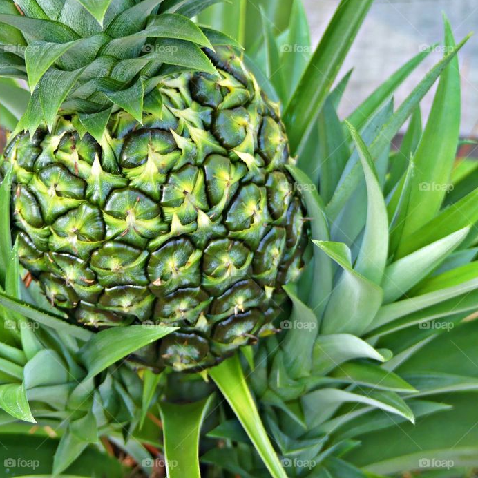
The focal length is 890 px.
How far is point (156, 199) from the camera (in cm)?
33.0
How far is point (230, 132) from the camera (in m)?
0.335
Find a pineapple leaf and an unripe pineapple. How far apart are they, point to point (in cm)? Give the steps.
Pineapple leaf: pixel (435, 148), depth ≈ 37.6 cm
Unripe pineapple: pixel (166, 216), depth ≈ 33.2 cm
Gap in the image plane ≈ 11.9 cm
Depth gap = 37.6 - 33.2 = 4.4 cm
Distance = √(gap in the image plane² + depth gap²) = √(11.9² + 4.4²) = 12.7 cm
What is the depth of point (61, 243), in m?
0.338
